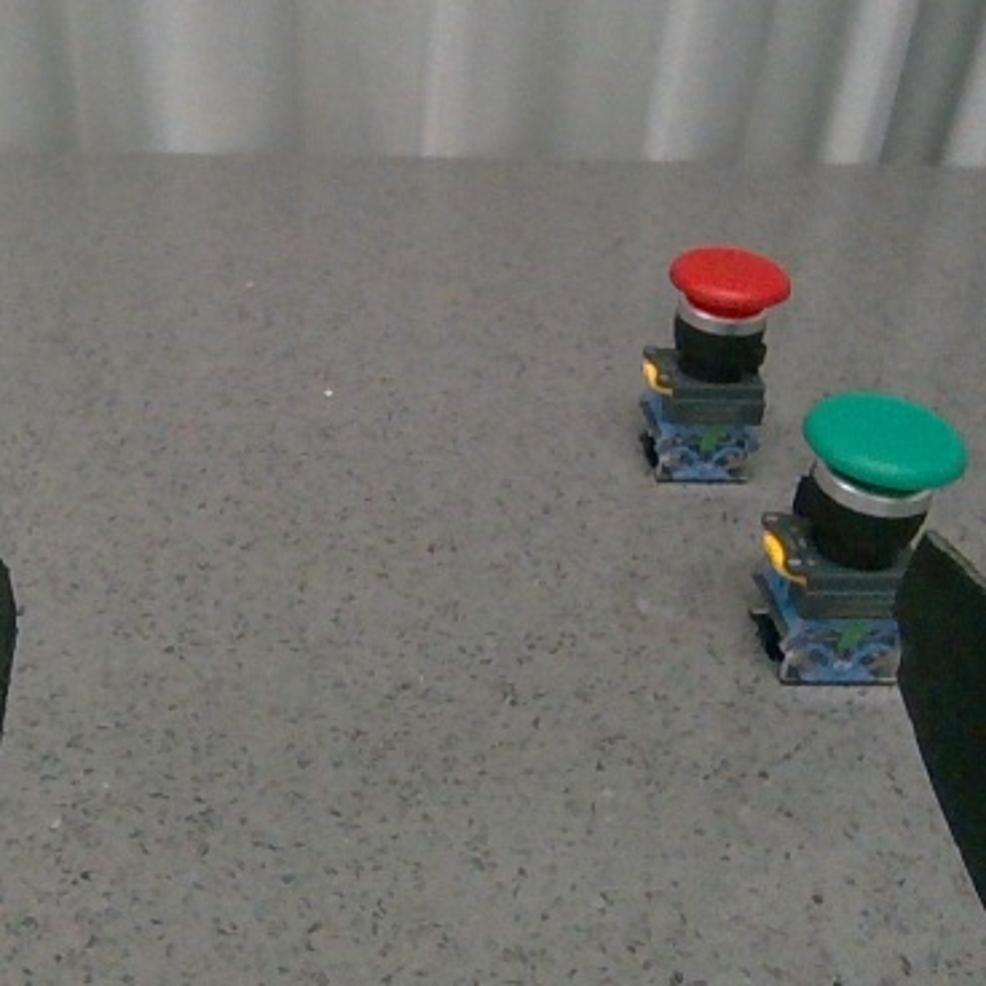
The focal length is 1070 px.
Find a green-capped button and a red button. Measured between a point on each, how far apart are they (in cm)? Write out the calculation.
Green-capped button: pixel (885, 443), depth: about 26.6 cm
Red button: pixel (724, 282), depth: about 34.3 cm
Difference in the image plane: about 4.7 cm
Depth difference = 34.3 - 26.6 = 7.7 cm
Total distance = sqrt(difference in the image plane^2 + depth difference^2) = sqrt(4.7^2 + 7.7^2) = 9.0 cm
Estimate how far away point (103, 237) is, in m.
0.57
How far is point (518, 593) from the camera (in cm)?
32.6
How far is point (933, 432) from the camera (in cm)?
26.8
